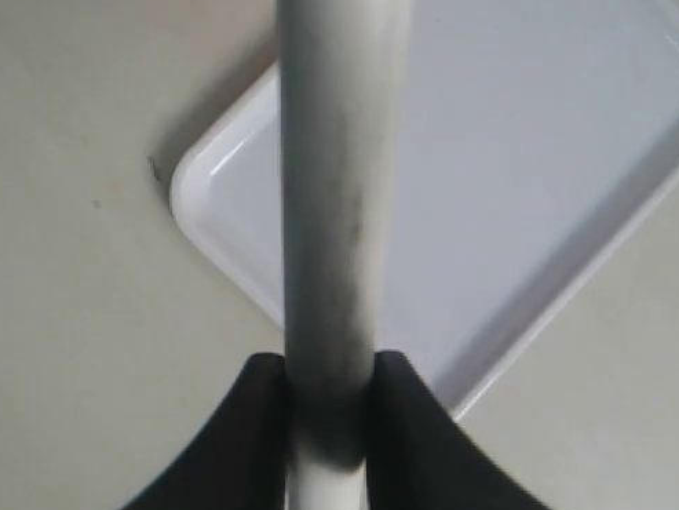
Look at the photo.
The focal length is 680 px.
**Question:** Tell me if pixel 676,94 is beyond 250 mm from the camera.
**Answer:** yes

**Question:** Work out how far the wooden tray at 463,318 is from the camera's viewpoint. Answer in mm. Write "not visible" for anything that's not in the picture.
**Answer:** not visible

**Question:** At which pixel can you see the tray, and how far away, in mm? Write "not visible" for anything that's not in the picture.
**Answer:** 543,119, 365 mm

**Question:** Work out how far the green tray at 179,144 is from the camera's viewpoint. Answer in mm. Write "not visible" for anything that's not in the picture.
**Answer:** not visible

